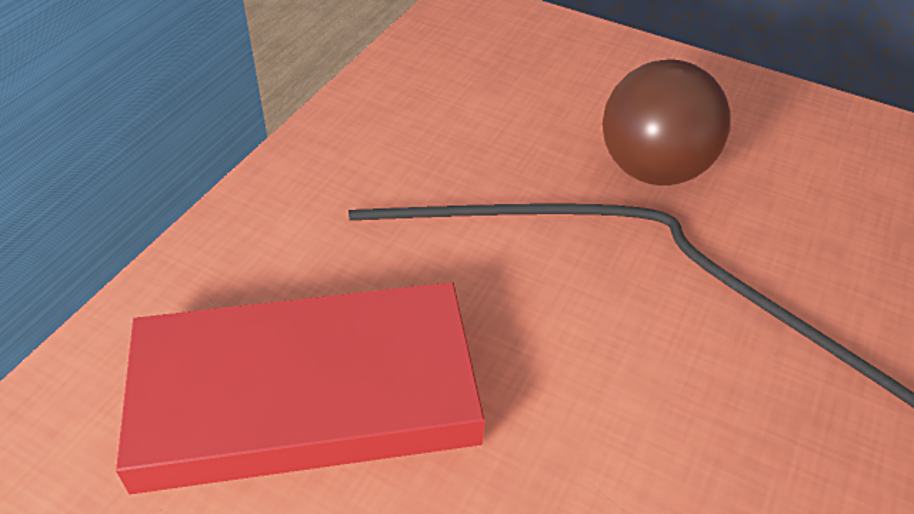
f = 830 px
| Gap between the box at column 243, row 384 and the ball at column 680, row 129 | 5.1 inches |
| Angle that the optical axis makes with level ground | 48 degrees |
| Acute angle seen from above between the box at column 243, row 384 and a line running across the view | 10 degrees |
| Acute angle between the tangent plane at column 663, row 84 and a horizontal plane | 22 degrees |
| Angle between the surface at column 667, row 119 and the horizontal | 50 degrees |
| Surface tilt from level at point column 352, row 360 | 0 degrees |
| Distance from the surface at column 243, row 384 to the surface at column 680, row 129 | 10.3 inches |
